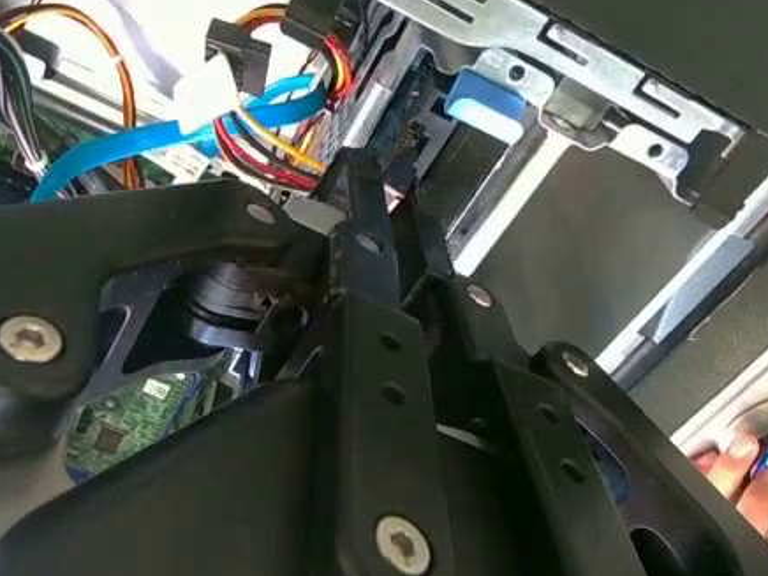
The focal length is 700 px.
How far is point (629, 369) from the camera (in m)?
0.168
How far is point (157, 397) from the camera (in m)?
0.397
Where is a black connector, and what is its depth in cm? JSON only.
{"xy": [226, 39], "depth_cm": 16.1}
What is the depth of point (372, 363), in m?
0.085
